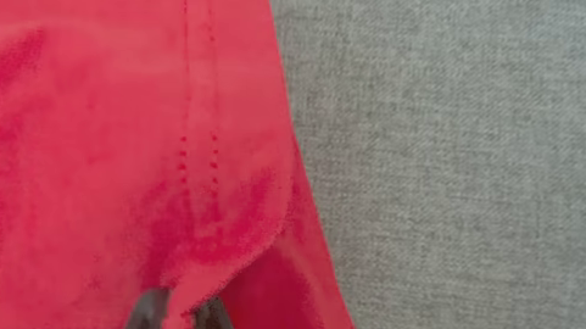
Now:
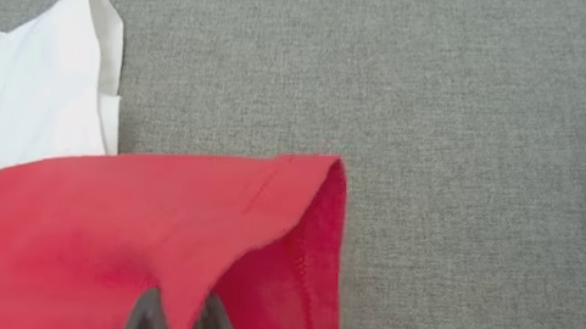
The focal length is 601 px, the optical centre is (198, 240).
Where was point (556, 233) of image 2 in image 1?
out of view
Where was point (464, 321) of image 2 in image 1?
out of view
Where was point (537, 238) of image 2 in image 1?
out of view
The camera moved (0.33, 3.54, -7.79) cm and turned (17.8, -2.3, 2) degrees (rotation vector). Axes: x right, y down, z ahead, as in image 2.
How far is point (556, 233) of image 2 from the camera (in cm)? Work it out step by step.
Same point in image 1: out of view, so can't triangulate
Depth ≈ 19.1 cm
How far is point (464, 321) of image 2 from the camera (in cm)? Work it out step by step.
Same point in image 1: out of view, so can't triangulate
Depth ≈ 18.4 cm
